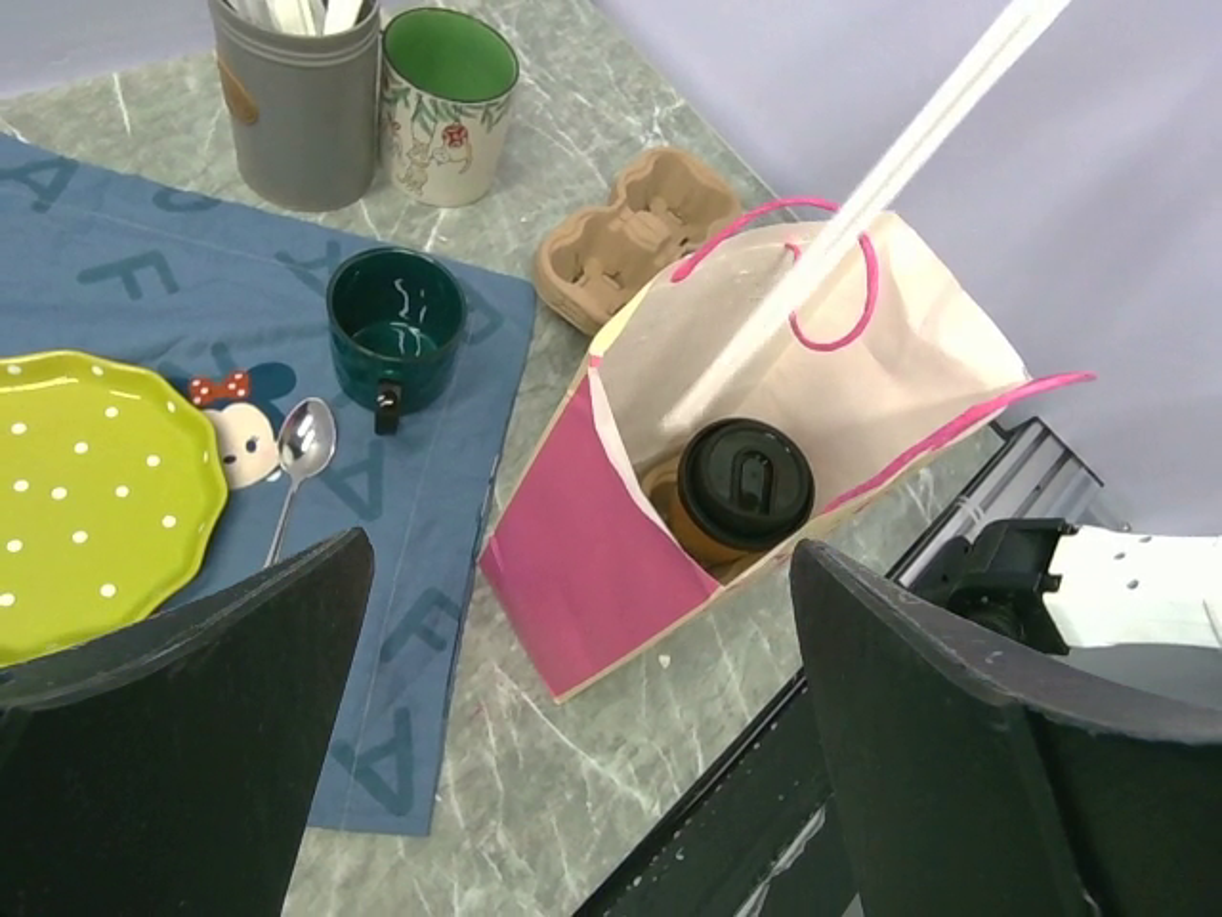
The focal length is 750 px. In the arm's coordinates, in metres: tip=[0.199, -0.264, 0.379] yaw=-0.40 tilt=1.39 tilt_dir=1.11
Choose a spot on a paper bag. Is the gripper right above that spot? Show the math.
Paper bag: pixel (573, 574)
Going straight down, the gripper lands at: (409, 758)
Offset right in the image ≈ 0.057 m
Offset up in the image ≈ 0.074 m
Image right, in the arm's axes = (cos(yaw), sin(yaw)) = (cos(-0.40), sin(-0.40)) = (0.921, -0.389)
Image up, in the arm's axes = (-sin(yaw), cos(yaw)) = (0.389, 0.921)
Move = offset right × image right + offset up × image up = 0.057 × (0.921, -0.389) + 0.074 × (0.389, 0.921) = (0.081, 0.046) m
Target = tip + move = (0.199, -0.264) + (0.081, 0.046) = (0.280, -0.218) m
Length of the move = √(0.081² + 0.046²) = 0.093 m
Lined up (within 0.02 m)? 0.093 ≥ 0.02, so no
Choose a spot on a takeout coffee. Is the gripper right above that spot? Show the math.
Takeout coffee: pixel (747, 488)
Going straight down, the gripper lands at: (409, 758)
Offset right in the image ≈ 0.171 m
Offset up in the image ≈ 0.152 m
Image right, in the arm's axes = (cos(yaw), sin(yaw)) = (cos(-0.40), sin(-0.40)) = (0.921, -0.389)
Image up, in the arm's axes = (-sin(yaw), cos(yaw)) = (0.389, 0.921)
Move = offset right × image right + offset up × image up = 0.171 × (0.921, -0.389) + 0.152 × (0.389, 0.921) = (0.217, 0.073) m
Target = tip + move = (0.199, -0.264) + (0.217, 0.073) = (0.416, -0.191) m
Length of the move = √(0.217² + 0.073²) = 0.229 m
Lined up (within 0.02 m)? 0.229 ≥ 0.02, so no
